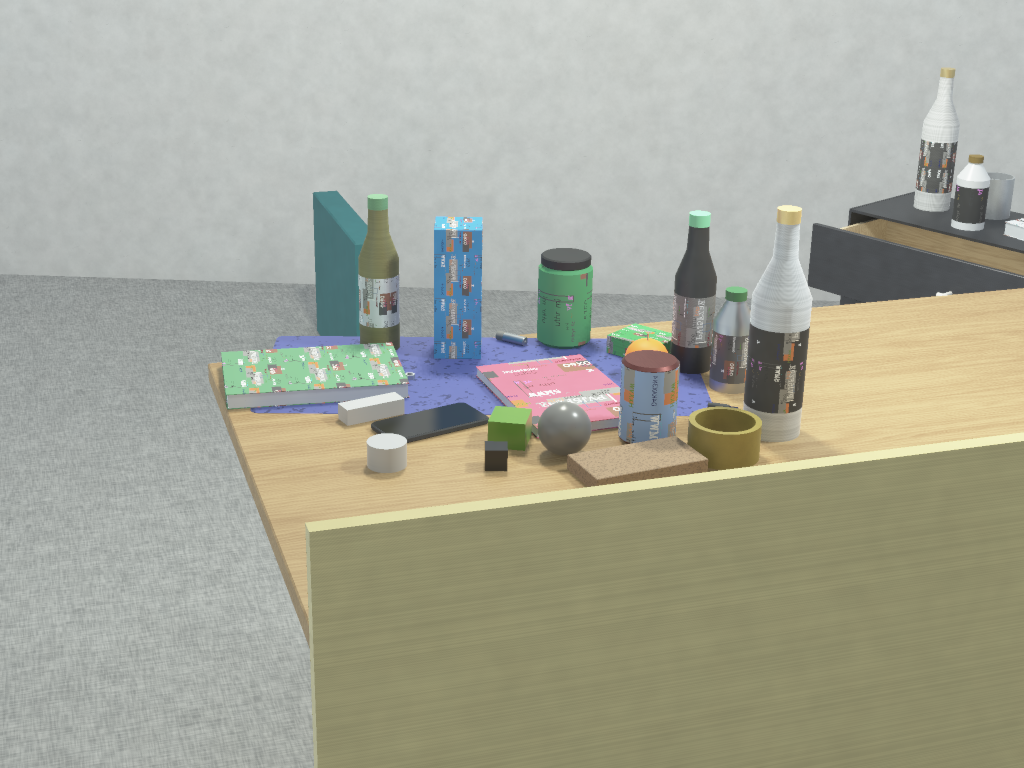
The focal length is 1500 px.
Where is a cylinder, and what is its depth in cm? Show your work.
Pixel: (386, 453)
Edge pixels: (367, 453), (406, 453)
Size in the image = 406 - 367 = 39 px
Actual size ≈ 4.7 cm
Depth = focal length · actual size / size in the image = 1500 · 4.7 / 39 = 180.8 cm
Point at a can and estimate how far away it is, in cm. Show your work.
Pixel: (648, 396)
Edge pixels: (647, 440), (651, 350)
Size in the image = √((651 - 647)² + (440 - 350)²) = 90 px
Actual size ≈ 11.5 cm
Depth = focal length · actual size / size in the image = 1500 · 11.5 / 90 = 191.7 cm
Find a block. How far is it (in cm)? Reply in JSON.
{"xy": [496, 456], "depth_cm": 183.8}
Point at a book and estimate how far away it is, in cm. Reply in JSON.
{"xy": [555, 386], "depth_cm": 207.4}
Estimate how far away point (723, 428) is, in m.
1.929
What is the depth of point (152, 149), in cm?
500.1
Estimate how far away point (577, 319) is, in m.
2.240
